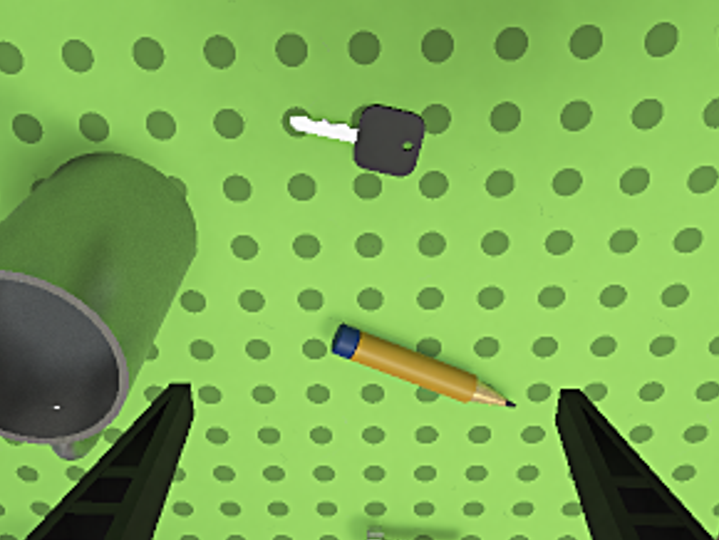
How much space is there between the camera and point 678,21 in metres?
0.276

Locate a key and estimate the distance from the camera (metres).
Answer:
(375, 137), 0.297 metres

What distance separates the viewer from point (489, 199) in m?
0.312

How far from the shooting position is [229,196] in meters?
0.314

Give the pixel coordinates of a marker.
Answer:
[412,367]

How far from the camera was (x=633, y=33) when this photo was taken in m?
0.279

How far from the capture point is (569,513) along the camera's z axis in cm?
40.0

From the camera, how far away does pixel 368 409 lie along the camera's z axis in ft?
1.208

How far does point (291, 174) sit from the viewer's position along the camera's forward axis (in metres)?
0.308

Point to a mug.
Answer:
(38, 340)

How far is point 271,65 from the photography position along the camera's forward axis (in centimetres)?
28.8
